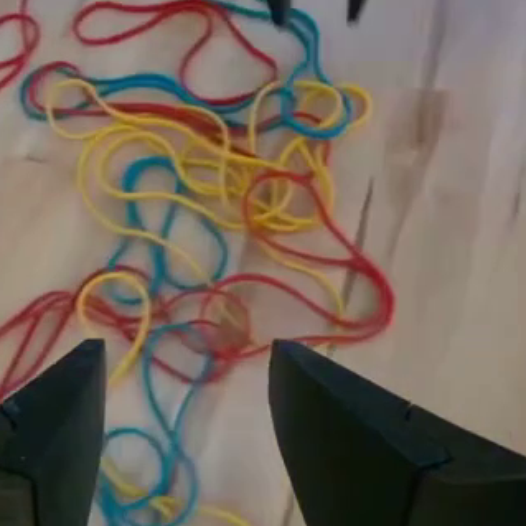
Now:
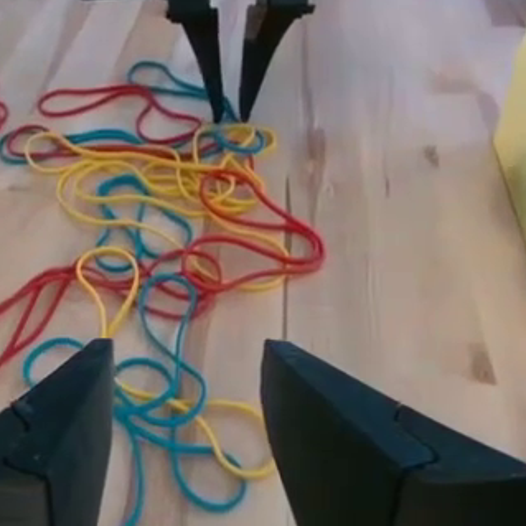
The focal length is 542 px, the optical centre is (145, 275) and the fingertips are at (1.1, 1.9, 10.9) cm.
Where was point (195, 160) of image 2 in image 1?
[250, 143]
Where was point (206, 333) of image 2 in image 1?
[215, 408]
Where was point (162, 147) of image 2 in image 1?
[211, 113]
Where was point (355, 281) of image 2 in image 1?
[426, 357]
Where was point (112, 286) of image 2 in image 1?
[120, 321]
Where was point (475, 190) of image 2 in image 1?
out of view
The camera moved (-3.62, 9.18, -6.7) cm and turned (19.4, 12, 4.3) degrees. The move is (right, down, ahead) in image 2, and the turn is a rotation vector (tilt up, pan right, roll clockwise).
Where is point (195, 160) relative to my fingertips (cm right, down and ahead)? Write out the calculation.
Match in image 1: (250, 143)
Lens distortion: small
Without the rotation = (250, 143) rotated by (-19.4, -12, -4.3) degrees = (130, 327)
Shift in y = 327 - 160 = 167 px
Pixels from centre = 327 - 275 = 52 px
Depth = (focal length × move down - pixels from centre × move ahead) / shift = (542 × 9.18 - 52 × (-6.7)) / 167 = (4975.56 - (-348.4)) / 167 = 5323.96 / 167 = 31.9 cm
Right of the camera = (x - centre x) × depth / focal length = (195 - 145) × 31.9 / 542 = 2.9 cm
Down from the camera = (y - centre y) × depth / focal length = (160 - 275) × 31.9 / 542 = -6.8 cm
Offset = (right, down, depth) - fingertips = (2.9, -6.8, 31.9) - (1.1, 1.9, 10.9) = (1.8, -8.7, 21.0) cm
Is that point where the fingertips would close? no
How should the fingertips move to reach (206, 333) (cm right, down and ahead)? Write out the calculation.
Match in image 1: (215, 408)
Lens distortion: small
Without the rotation = (215, 408) rotated by (-19.4, -12, -4.3) degrees = (121, 625)
Shift in y = 625 - 333 = 292 px
Pixels from centre = 625 - 275 = 350 px
Depth = (focal length × move down - pixels from centre × move ahead) / shift = (542 × 9.18 - 350 × (-6.7)) / 292 = (4975.56 - (-2345)) / 292 = 7320.56 / 292 = 25.1 cm
Right of the camera = (x - centre x) × depth / focal length = (206 - 145) × 25.1 / 542 = 2.8 cm
Down from the camera = (y - centre y) × depth / focal length = (333 - 275) × 25.1 / 542 = 2.7 cm
Offset = (right, down, depth) - fingertips = (2.8, 2.7, 25.1) - (1.1, 1.9, 10.9) = (1.7, 0.8, 14.2) cm
Is that point where the fingertips would close? no
